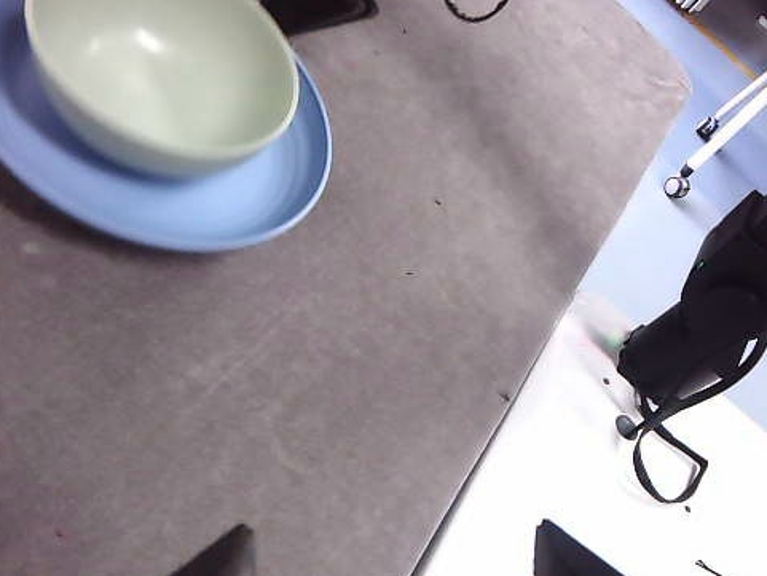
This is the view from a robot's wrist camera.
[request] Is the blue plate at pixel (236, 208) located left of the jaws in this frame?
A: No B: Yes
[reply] B
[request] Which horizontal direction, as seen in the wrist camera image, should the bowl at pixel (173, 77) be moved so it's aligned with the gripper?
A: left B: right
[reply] B
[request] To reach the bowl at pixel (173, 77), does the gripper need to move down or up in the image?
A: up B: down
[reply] A
